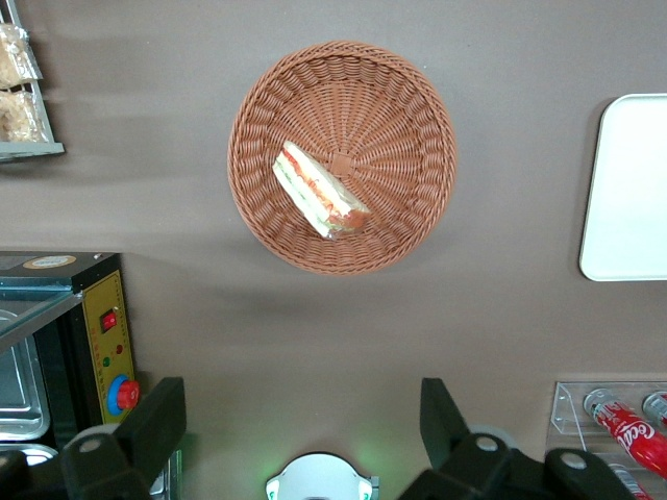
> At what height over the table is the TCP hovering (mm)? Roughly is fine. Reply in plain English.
The tips are 441 millimeters up.
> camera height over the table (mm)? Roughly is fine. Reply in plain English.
It's 584 millimeters up.
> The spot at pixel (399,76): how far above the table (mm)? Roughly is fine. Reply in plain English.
It's 45 millimeters up.
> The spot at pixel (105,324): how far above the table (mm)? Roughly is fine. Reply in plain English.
It's 71 millimeters up.
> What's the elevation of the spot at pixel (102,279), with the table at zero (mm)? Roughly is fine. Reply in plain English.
Its height is 59 millimeters.
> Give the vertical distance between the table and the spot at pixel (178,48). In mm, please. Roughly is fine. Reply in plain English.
Its height is 0 millimeters.
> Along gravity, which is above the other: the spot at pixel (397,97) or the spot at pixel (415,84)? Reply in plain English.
The spot at pixel (415,84) is higher.
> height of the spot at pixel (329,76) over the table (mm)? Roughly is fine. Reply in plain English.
Its height is 17 millimeters.
